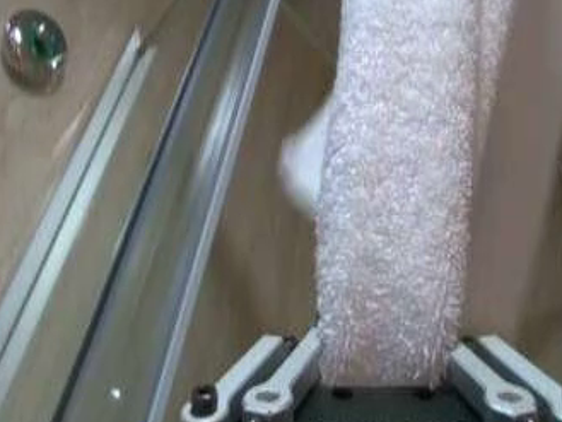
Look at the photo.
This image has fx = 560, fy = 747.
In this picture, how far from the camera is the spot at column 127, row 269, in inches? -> 17.1
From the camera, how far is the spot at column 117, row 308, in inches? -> 16.4
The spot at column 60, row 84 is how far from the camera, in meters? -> 0.908
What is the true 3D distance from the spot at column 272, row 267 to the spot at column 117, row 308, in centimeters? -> 64.3
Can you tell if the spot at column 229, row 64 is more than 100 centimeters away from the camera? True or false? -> false
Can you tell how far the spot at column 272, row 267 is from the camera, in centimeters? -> 105.1
